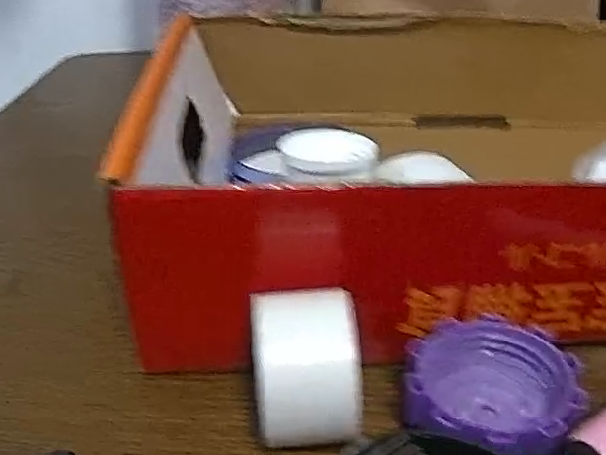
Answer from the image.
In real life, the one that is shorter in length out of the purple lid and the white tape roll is the white tape roll.
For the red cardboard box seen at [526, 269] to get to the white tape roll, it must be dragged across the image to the left.
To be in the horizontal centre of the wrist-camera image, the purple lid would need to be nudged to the left.
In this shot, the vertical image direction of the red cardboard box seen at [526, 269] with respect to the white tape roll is up.
